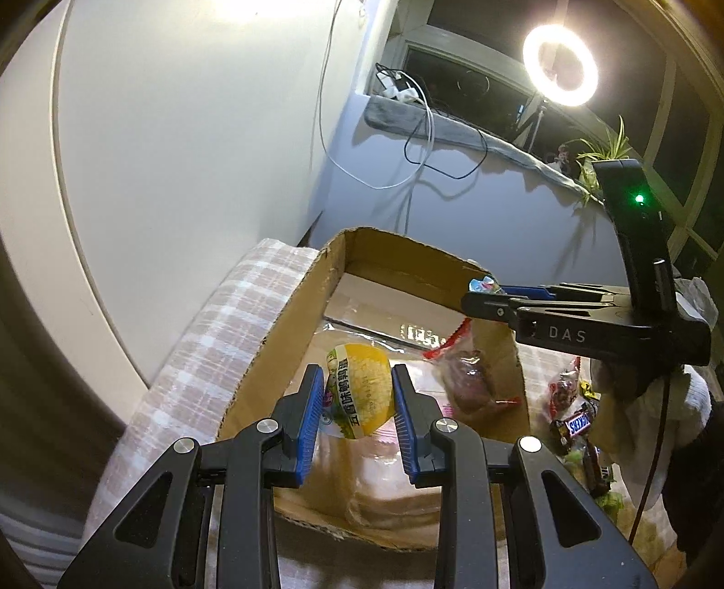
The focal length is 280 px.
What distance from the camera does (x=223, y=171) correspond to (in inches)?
8.25

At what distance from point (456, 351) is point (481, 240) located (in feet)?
1.902

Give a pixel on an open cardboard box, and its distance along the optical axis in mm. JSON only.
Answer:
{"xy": [289, 335], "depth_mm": 184}

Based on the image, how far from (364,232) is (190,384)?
0.213 meters

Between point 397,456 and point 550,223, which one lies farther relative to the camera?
point 550,223

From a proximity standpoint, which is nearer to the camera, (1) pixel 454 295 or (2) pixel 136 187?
(2) pixel 136 187

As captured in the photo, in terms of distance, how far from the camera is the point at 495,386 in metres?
0.192

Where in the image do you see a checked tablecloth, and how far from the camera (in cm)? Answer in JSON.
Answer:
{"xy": [202, 344], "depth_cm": 20.3}

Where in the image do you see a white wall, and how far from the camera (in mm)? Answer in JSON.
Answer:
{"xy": [179, 133], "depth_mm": 134}

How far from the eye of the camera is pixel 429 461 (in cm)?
6.7

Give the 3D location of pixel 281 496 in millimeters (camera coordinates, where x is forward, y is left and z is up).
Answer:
(133, 48, -121)

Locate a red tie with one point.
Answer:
(451,342)

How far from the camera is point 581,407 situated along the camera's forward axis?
0.230 metres

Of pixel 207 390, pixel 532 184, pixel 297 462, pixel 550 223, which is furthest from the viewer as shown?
pixel 550 223

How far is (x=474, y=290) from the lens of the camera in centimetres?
20.3

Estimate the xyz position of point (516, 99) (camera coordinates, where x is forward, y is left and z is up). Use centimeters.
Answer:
(96.1, -74.6, 94.3)

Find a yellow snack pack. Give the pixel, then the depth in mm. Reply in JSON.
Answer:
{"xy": [360, 392], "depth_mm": 105}

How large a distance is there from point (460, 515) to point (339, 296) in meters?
0.243

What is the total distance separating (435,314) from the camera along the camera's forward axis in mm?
297

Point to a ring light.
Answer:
[560,65]

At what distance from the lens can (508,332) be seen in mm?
212

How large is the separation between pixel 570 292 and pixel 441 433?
0.561 ft

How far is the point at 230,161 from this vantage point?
8.35 inches
